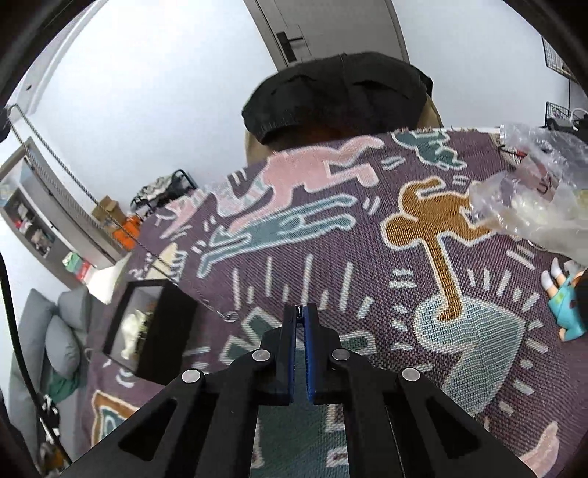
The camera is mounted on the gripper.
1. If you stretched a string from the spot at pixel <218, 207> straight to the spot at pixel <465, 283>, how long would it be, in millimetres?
398 millimetres.
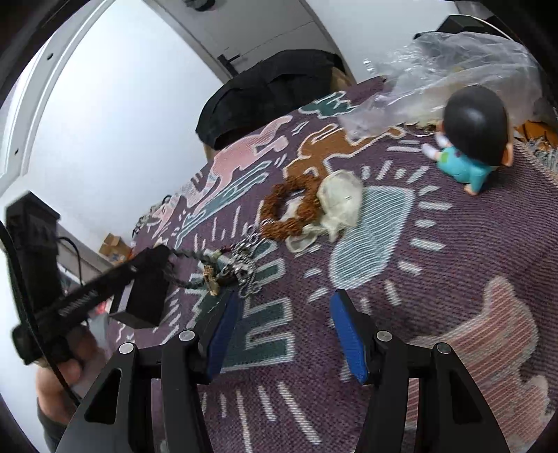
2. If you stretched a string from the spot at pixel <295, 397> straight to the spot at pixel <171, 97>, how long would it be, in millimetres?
1855 millimetres.
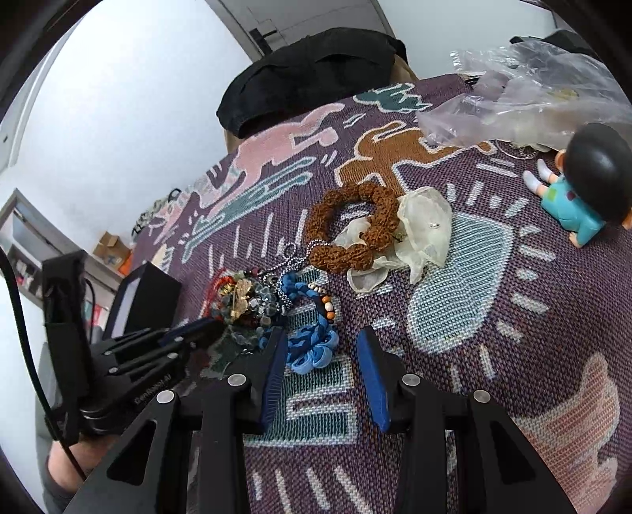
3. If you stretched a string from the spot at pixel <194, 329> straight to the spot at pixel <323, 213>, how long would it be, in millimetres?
148 millimetres.
